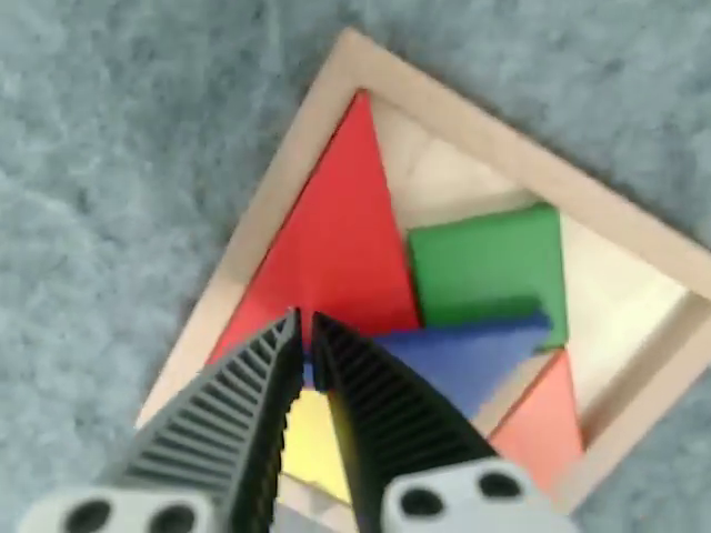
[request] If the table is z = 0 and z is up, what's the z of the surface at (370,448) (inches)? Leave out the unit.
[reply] 2.2
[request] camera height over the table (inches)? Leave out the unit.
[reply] 5.1
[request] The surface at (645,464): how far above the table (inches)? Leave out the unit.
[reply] 0.0
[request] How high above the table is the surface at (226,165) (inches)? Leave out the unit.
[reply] 0.0
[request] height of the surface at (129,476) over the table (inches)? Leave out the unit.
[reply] 2.6
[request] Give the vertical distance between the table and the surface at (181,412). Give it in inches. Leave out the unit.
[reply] 2.0
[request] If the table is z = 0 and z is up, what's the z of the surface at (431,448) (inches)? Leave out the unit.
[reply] 2.2
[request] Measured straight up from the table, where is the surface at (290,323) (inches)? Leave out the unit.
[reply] 0.9
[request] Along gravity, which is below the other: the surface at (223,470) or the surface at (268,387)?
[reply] surface at (268,387)
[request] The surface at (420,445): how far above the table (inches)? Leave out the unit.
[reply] 2.2
